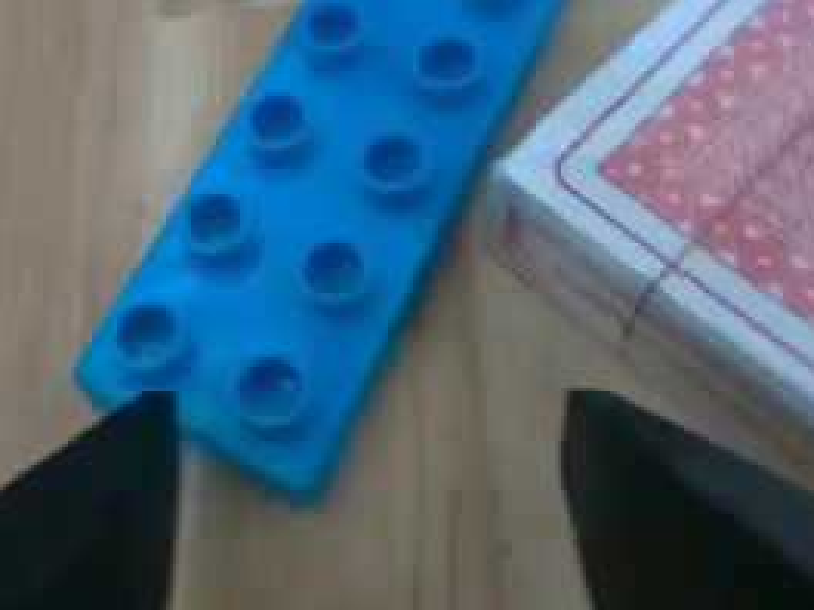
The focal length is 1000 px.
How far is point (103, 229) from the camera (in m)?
0.137
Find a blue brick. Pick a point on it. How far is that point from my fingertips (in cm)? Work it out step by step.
Where the fingertips would meet: at (388, 439), depth ≈ 11.0 cm
Blue brick: at (266, 300), depth ≈ 11.6 cm
Forward = object depth - fingertip depth = 11.6 - 11.0 = 0.6 cm
Right of the fingertips ≈ -1.4 cm
Down from the fingertips ≈ -1.5 cm
Distance = √(forward² + right² + down²) = √(0.6² + (-1.4)² + (-1.5)²) = 2.1 cm
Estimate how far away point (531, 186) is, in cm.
11.0
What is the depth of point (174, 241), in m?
0.121
